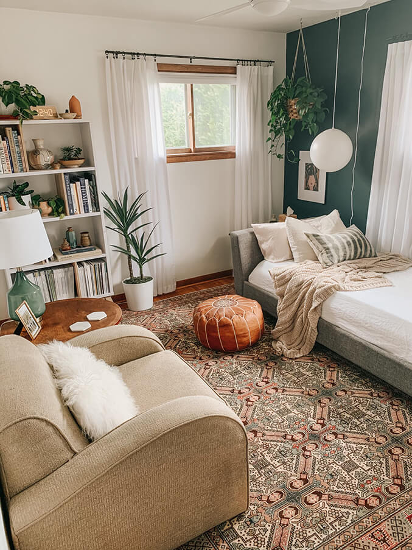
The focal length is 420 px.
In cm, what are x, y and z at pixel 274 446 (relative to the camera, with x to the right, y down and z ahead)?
(35, 88, 216)

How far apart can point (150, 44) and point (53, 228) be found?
1.81 m

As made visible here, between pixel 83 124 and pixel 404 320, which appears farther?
pixel 83 124

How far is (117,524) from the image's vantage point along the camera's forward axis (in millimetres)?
1366

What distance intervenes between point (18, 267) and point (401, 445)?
2194 millimetres

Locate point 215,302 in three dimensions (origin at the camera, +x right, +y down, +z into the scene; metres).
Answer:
(0.07, 0.21, 3.22)

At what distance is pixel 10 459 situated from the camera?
3.97 feet

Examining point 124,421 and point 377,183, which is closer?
point 124,421

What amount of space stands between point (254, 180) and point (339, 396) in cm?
262

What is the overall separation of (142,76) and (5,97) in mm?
1197

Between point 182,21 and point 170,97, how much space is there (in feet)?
2.09

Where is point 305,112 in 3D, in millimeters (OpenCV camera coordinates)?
(893, -1454, 3758)

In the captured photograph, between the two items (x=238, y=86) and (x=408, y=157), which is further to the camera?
(x=238, y=86)

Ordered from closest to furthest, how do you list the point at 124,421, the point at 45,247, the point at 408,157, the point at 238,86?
the point at 124,421 < the point at 45,247 < the point at 408,157 < the point at 238,86

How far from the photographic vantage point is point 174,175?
13.5ft

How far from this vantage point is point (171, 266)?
4.24 meters

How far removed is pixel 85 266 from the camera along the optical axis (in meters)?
3.57

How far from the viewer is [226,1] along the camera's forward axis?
2994 mm

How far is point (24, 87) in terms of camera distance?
3.15 metres

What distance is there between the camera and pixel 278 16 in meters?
3.54

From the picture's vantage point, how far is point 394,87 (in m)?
3.27

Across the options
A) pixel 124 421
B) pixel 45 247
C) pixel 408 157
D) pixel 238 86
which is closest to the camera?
pixel 124 421

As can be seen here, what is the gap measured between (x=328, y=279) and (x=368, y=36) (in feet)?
6.85
